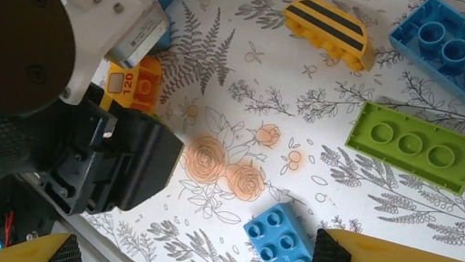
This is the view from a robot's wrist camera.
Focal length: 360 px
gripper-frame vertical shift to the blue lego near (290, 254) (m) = down by 0.103
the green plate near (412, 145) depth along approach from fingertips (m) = 0.106
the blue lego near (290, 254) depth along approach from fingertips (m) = 0.094
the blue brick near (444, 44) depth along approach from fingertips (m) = 0.121
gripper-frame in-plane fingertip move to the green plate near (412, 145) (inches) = right by 5.0, then down by 1.2
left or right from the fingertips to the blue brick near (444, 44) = right
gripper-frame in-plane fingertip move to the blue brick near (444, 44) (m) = right by 0.139, then up by 0.024
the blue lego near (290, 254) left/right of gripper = right
